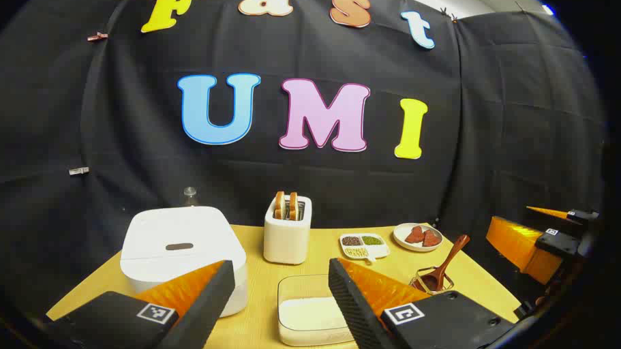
> Report the depth value at the point at (195, 208). In cm, please. Round it. Just the number.
49
> What's the distance to the rice cooker near (178, 251) from the camera position (cm)? Round it. Just the number.
30
> Report the depth value at the point at (122, 111). In cm, please. Round it. Just the number.
59
> How far back from the lens is the point at (234, 76) (cm)? Round it. Just the number.
69
> Give me the depth of the point at (105, 255). In cm, please. Round it. Just the number.
59
> What's the range from the camera to the point at (416, 189) (cm)? Round it. Just the number.
87
> From the camera, how far is the point at (405, 80) (cm)? Round it. Just the number.
76
